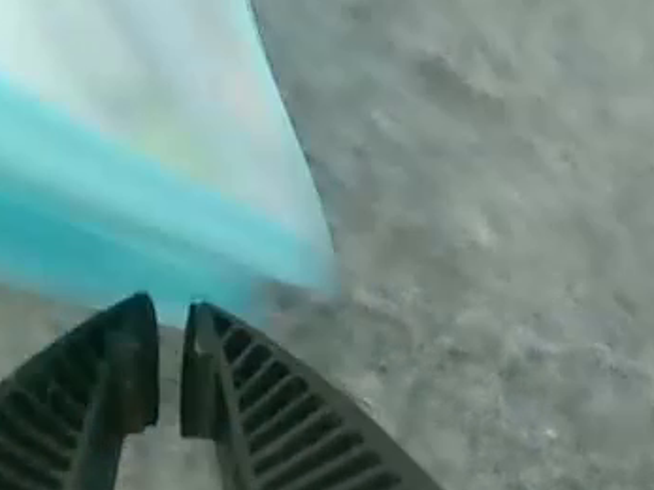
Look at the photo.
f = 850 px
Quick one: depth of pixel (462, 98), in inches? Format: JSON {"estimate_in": 9.6}
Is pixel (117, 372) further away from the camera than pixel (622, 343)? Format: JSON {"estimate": false}
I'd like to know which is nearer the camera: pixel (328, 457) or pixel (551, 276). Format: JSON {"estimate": "pixel (328, 457)"}
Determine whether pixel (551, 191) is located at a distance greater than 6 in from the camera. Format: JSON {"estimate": true}
